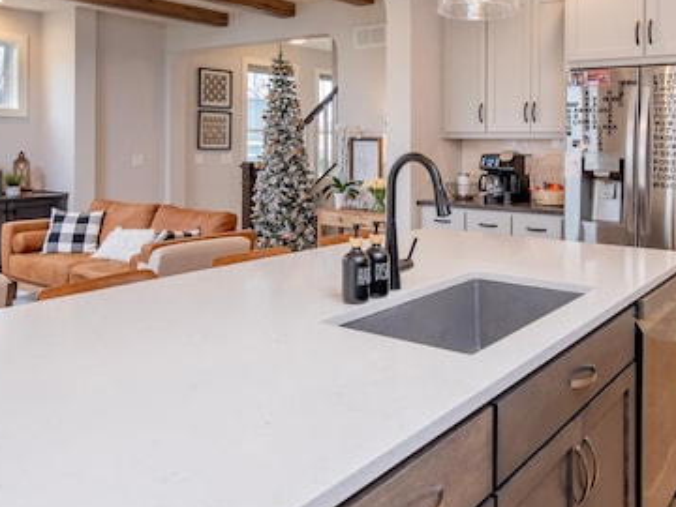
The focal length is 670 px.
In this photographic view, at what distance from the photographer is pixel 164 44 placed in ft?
25.7

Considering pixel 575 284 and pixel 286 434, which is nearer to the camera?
pixel 286 434

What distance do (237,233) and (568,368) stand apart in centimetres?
343

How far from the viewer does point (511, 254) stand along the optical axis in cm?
250

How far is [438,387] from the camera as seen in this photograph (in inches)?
45.2

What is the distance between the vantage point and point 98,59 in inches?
287

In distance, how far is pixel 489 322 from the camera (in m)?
2.17

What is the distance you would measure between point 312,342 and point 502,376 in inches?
16.0

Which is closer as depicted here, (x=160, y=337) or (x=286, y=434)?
(x=286, y=434)

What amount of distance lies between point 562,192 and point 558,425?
3308 millimetres

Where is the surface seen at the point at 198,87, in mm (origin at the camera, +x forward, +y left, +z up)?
(8108, 1676, 2023)

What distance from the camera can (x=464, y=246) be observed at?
8.75 ft

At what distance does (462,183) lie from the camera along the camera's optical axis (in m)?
4.93

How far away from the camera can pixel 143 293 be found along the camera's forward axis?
1.92 m

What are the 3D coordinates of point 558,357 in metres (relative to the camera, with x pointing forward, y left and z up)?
(1.45, -0.48, -0.22)

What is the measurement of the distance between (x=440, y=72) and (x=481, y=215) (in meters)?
1.16

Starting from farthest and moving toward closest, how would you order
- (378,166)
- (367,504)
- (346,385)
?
1. (378,166)
2. (346,385)
3. (367,504)

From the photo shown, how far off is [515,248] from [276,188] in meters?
4.15

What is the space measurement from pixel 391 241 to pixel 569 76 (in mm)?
2678

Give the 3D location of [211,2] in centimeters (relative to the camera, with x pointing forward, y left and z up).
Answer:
(608, 116, 231)

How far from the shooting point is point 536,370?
1356 millimetres

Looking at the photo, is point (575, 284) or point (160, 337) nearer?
point (160, 337)

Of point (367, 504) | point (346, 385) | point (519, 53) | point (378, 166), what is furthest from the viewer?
point (378, 166)
